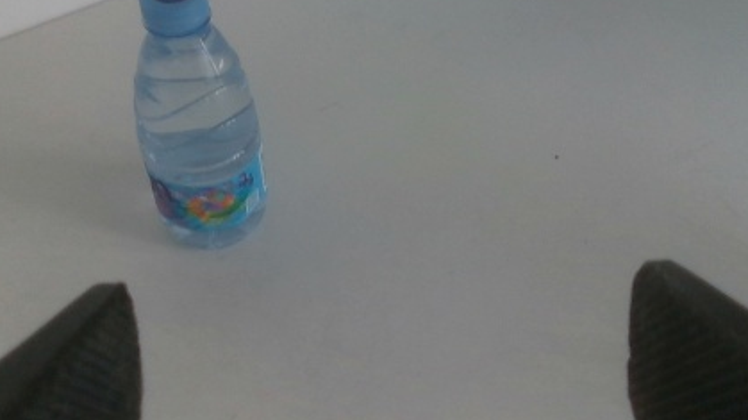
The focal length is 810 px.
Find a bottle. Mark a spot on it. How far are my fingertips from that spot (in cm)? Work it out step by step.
Where the fingertips would meet: at (400, 320), depth ≈ 11.9 cm
Bottle: at (197, 120), depth ≈ 41.5 cm
Ahead = object depth − fingertip depth = 41.5 − 11.9 = 29.6 cm
Right of the fingertips ≈ -9.5 cm
Down from the fingertips ≈ -3.2 cm
Straight-line distance = √(ahead² + right² + down²) = √(29.6² + (-9.5)² + (-3.2)²) = 31.3 cm
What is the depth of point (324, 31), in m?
0.63
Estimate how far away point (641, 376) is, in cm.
11.5
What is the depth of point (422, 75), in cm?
59.0
